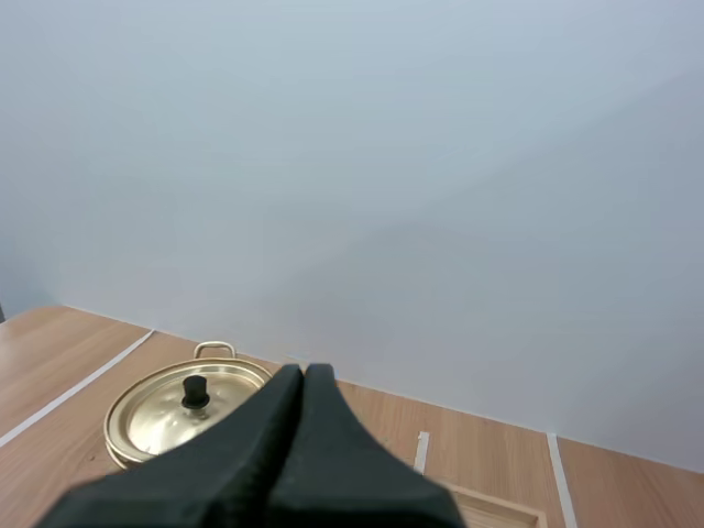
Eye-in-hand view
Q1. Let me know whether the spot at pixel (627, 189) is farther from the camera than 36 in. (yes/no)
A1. No

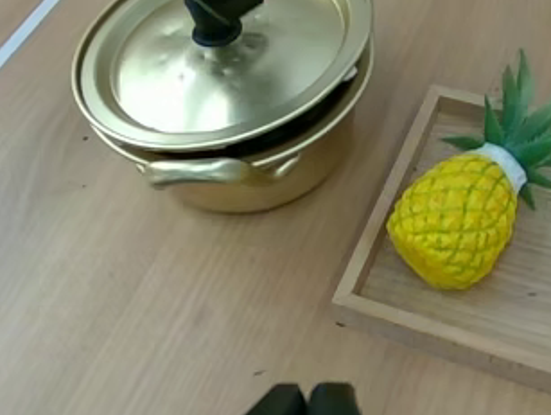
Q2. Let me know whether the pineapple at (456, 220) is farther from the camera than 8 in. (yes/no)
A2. Yes

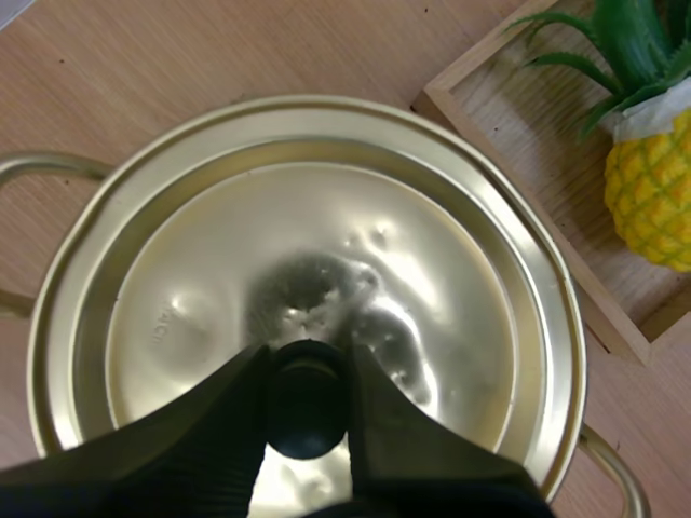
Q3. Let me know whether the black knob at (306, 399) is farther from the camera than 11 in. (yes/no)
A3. No

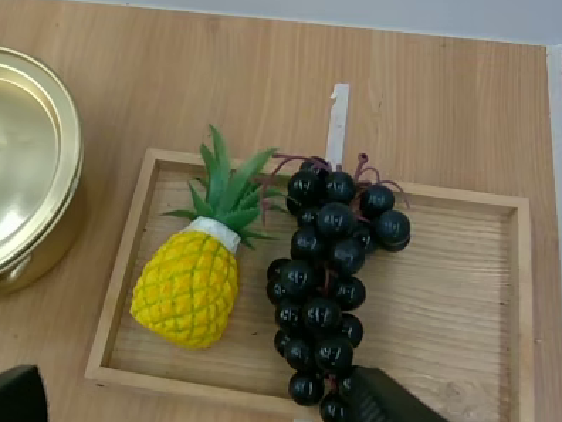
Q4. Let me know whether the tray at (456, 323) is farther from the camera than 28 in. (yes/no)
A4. No

